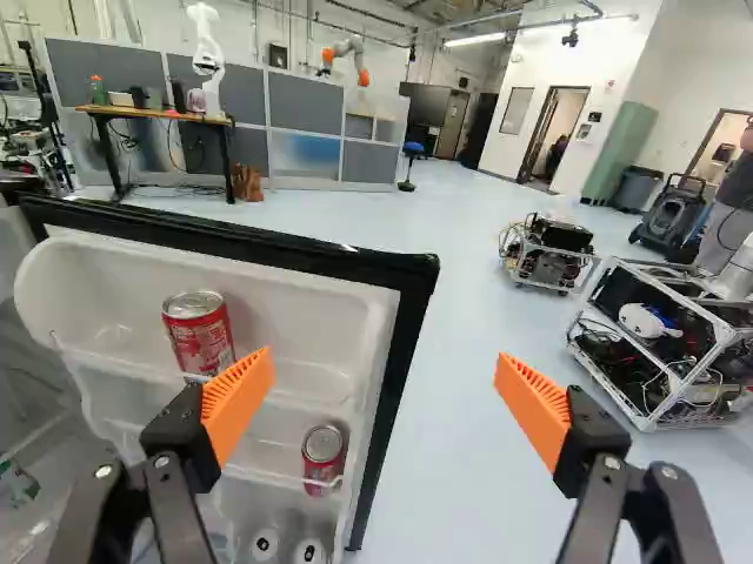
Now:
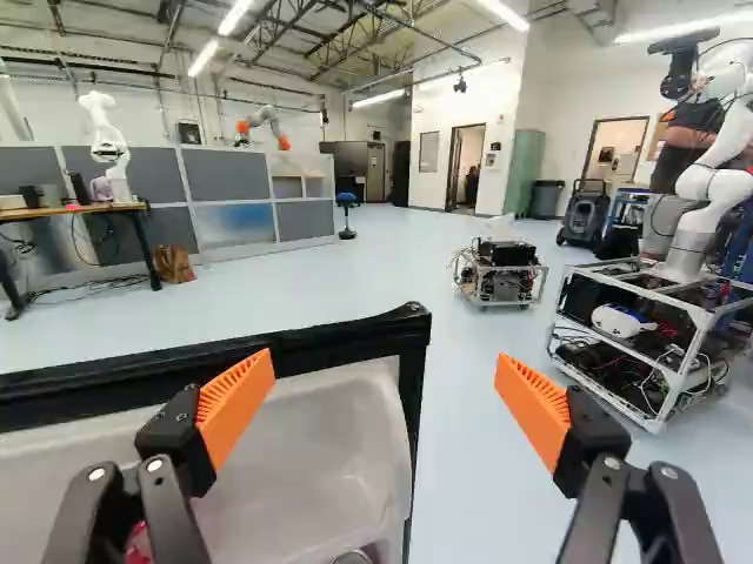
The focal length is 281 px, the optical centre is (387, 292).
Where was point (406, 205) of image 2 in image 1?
[475, 167]
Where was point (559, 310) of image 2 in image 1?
[591, 300]
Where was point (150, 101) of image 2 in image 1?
[246, 16]
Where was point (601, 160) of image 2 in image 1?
[716, 158]
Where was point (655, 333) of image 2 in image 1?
[679, 341]
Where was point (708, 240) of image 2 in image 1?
out of view
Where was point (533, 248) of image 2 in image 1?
[590, 235]
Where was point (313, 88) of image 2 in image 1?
[407, 19]
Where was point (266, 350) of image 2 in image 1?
moved
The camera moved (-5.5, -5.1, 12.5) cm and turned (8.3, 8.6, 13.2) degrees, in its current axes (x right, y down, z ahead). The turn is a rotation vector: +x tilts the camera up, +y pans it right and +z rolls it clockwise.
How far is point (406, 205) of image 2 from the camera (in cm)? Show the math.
Same point in image 1: (475, 167)
Lens distortion: small
With the camera's turn undone = (475, 167) rotated by (-8.3, -8.6, -13.2) degrees = (404, 205)
Disparity in x = 404 − 406 = -2 px, too small to triangulate
Depth ≈ 875.6 cm
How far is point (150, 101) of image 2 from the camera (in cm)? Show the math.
Same point in image 1: (246, 16)
Lens distortion: too large to triangulate
Depth ≈ 591.1 cm
